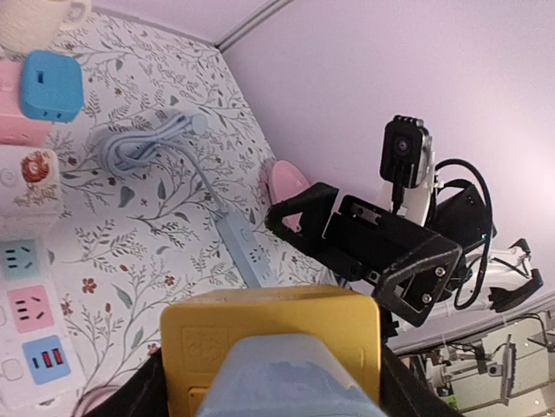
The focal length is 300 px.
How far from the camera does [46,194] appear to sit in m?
0.17

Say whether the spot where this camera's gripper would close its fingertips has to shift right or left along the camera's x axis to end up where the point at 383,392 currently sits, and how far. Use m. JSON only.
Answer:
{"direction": "right", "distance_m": 0.031}

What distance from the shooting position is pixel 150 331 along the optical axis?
0.28 meters

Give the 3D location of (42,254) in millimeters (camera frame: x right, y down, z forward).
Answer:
(-196, 42, 193)

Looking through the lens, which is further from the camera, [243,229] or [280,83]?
[280,83]

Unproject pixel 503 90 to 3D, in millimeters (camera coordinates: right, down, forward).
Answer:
(525, -260, 505)

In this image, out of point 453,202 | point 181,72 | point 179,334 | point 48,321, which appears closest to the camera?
point 179,334

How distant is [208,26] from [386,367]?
0.78 metres

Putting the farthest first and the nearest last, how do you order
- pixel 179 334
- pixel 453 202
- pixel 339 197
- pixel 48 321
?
pixel 339 197, pixel 453 202, pixel 48 321, pixel 179 334

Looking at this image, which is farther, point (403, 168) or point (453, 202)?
point (453, 202)

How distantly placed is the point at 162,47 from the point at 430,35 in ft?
1.96

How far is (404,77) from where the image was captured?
1.975ft

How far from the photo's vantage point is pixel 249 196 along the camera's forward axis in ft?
1.82

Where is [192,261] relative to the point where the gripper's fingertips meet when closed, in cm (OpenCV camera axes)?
(-10.9, 2.3, 28.2)

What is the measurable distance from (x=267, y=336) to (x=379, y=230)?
0.595 feet

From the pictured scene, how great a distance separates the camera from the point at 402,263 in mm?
159

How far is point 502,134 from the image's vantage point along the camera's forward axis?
20.85 inches

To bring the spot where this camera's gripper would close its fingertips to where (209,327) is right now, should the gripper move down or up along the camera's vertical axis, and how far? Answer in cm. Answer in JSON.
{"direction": "up", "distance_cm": 2.1}

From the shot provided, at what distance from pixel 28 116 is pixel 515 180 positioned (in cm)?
84.1

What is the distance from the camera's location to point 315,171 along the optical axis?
745 mm

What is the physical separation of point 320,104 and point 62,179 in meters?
0.60

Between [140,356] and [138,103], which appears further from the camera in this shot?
[138,103]

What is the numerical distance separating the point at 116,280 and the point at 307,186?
54.1cm

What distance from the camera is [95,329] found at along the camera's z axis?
0.759 ft

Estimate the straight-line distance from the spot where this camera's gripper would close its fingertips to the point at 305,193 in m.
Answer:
0.16

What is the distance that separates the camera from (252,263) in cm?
43.7

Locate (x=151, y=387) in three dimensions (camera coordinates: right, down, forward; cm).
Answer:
(-3.4, 5.0, 6.6)
